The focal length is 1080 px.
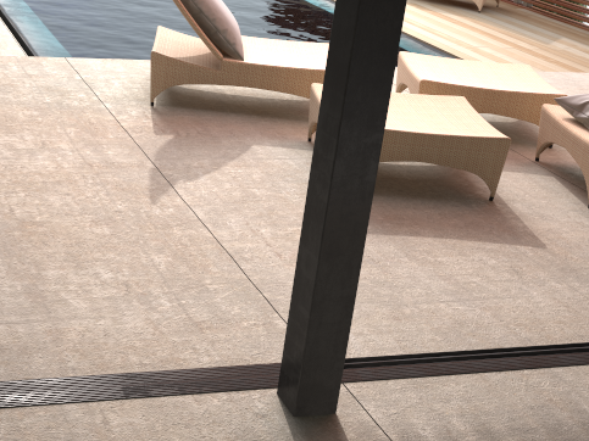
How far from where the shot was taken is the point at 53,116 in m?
5.19

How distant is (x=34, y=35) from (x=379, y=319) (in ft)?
17.8

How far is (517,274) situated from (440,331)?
68 cm

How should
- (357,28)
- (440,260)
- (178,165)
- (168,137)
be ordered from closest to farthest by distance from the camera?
(357,28) → (440,260) → (178,165) → (168,137)

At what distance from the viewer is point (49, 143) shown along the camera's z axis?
479cm

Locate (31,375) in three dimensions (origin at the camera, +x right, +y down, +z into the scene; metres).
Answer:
(-0.72, 0.43, 2.90)

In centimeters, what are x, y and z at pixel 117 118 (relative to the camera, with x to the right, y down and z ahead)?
(-88, -51, 530)

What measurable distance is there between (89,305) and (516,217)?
211 cm

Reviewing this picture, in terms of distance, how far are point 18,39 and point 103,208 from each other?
14.5ft

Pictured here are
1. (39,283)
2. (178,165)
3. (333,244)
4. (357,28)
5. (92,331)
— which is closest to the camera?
(357,28)

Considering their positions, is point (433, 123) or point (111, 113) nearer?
point (433, 123)

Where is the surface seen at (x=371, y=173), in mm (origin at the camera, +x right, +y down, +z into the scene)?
(187, -117, 2686)

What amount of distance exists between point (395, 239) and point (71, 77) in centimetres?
250

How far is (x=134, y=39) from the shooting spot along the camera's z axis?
8495 mm

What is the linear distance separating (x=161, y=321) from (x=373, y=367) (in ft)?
2.17

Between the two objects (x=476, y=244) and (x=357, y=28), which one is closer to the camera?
(x=357, y=28)

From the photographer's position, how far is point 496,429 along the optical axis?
2987 millimetres

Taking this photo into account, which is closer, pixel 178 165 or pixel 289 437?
pixel 289 437

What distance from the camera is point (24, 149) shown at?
15.3 ft

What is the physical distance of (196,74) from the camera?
18.2 feet

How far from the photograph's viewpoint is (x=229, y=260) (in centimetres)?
385

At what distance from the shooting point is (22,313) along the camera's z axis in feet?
10.6

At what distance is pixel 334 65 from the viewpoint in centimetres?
261
